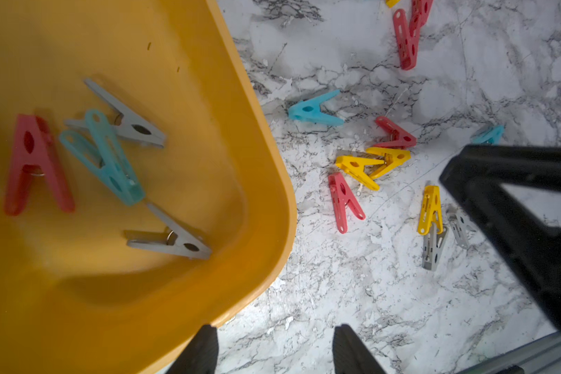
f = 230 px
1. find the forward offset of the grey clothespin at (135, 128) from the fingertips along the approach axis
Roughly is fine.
10 cm
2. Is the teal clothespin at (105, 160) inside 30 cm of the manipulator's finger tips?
yes
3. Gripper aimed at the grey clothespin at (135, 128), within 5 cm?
no
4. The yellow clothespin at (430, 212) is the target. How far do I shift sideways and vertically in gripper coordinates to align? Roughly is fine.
right: 18 cm, down: 4 cm
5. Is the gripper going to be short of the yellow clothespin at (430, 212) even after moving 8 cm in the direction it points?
yes
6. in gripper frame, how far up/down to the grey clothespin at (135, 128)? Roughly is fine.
up: 6 cm
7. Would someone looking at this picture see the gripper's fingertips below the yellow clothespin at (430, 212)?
yes
